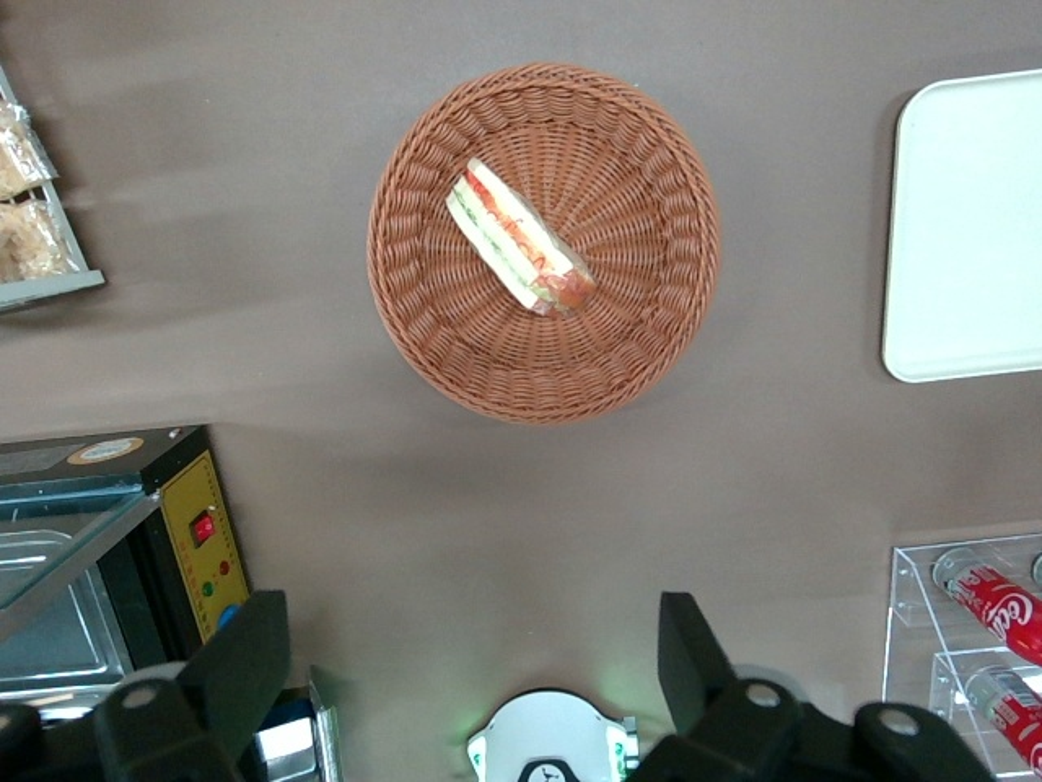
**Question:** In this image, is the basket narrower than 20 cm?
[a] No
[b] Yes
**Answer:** a

